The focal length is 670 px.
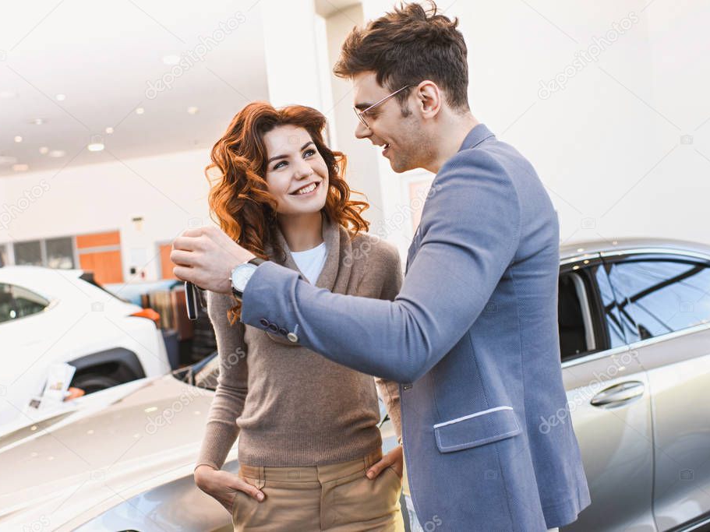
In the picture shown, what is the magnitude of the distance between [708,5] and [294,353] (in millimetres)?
4642

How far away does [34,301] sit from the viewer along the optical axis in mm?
4181

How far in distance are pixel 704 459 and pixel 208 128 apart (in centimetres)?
985

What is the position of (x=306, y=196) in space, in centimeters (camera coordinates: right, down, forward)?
(-10, -15, 144)

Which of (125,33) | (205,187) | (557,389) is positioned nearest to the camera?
(557,389)

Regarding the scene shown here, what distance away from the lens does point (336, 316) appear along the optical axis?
86 centimetres

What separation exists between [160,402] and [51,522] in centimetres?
78

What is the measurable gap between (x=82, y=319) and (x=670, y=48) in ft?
14.9

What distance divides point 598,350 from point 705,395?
40cm

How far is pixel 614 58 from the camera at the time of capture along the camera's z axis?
4.90 m

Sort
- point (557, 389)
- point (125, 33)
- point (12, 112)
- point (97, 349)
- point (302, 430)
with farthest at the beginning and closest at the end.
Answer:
point (12, 112), point (125, 33), point (97, 349), point (302, 430), point (557, 389)

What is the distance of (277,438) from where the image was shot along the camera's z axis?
1.39 m

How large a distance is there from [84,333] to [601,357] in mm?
3238

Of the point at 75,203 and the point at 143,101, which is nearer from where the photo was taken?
the point at 143,101

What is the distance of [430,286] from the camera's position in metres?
0.88

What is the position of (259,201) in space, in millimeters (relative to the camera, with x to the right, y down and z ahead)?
(-204, -138, 1427)

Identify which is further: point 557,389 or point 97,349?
point 97,349

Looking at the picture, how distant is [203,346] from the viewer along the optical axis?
6.86 metres

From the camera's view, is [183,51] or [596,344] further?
[183,51]

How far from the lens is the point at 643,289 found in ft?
7.29

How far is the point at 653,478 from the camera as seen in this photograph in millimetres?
2071

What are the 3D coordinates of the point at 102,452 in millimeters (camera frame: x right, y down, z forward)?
(-746, 552, 1976)

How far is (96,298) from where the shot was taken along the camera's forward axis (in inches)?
170
